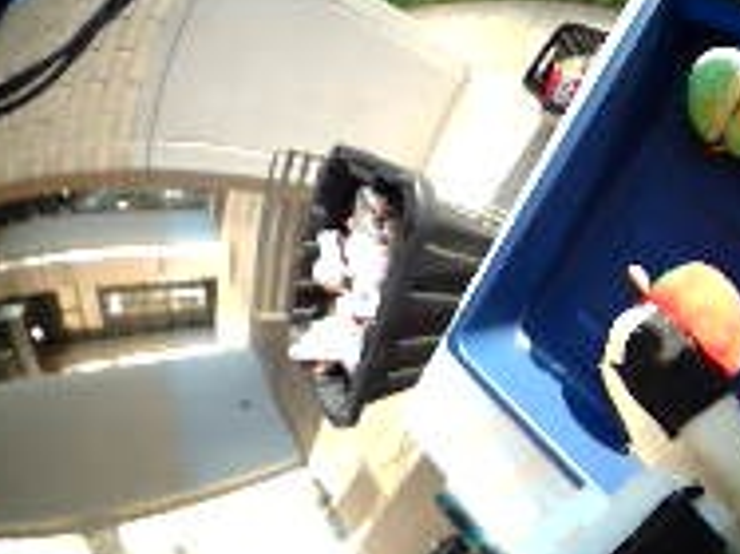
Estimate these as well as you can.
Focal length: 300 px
In this image, the depth of point x=457, y=112 is roughly 1.36m.
The camera sees point x=271, y=536 at a depth of 2.23m.
Between point x=457, y=112 and point x=271, y=536, the distance is 3.62m.
From the lens, point x=354, y=168 is about 0.60m away.
From the lens, point x=417, y=354 is about 0.64m away.
Measured from the camera, point x=354, y=128 is 1.22m away.
The vector from point x=354, y=128 to point x=278, y=350 has a length of 2.81m.
